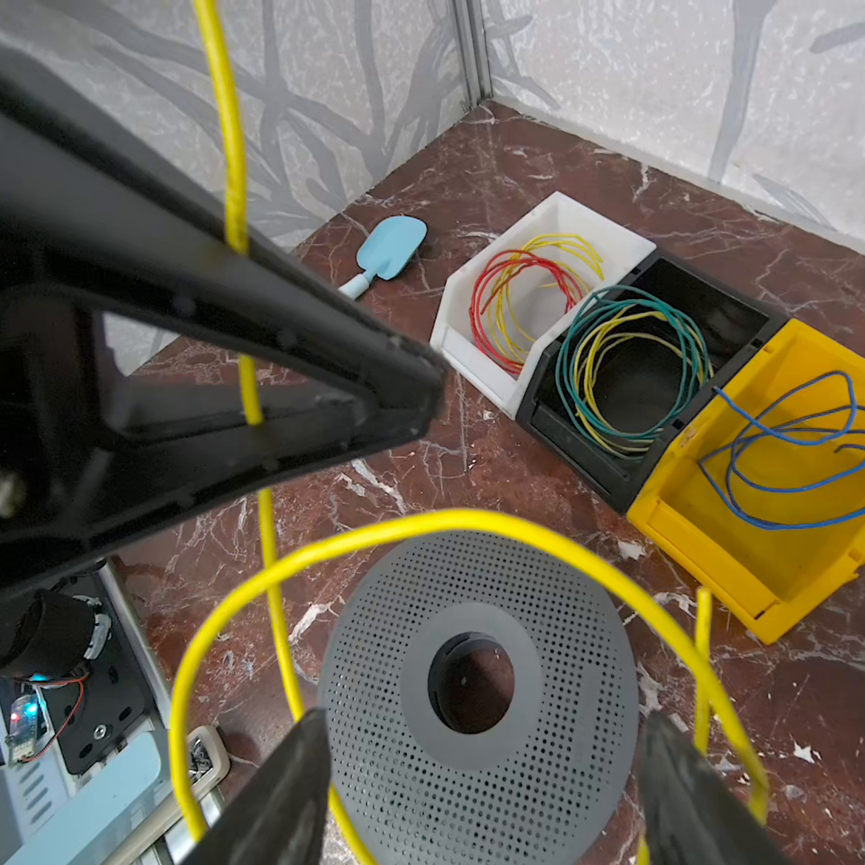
Prompt: Turning the image 90 degrees counterclockwise, in which half would the black bin at pixel (636, 390) land, bottom or top?
Response: top

Prompt: Suppose the picture is rotated 270 degrees counterclockwise. Is the yellow bin at pixel (774, 565) then in the bottom or top half?
Response: bottom

